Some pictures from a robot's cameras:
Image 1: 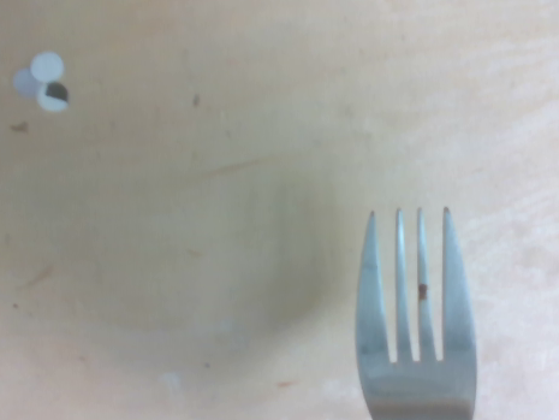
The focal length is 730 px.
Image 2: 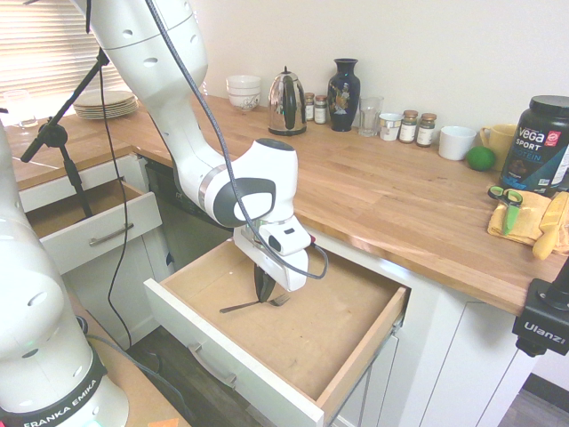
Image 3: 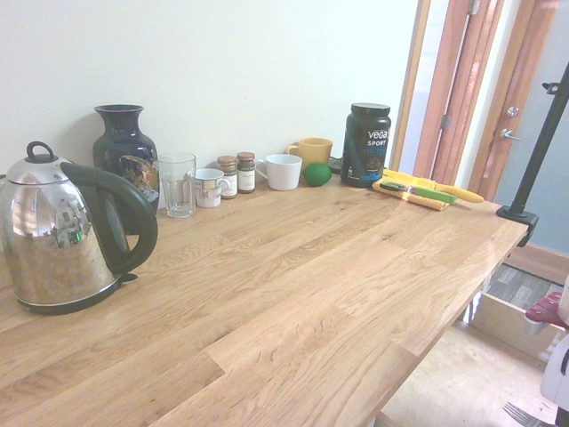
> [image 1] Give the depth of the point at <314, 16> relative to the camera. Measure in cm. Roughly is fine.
20 cm.
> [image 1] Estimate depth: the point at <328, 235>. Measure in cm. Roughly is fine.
21 cm.
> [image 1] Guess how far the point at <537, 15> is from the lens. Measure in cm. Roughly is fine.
20 cm.
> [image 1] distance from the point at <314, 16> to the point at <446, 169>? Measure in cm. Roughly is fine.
6 cm.
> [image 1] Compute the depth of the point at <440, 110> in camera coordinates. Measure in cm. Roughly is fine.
20 cm.
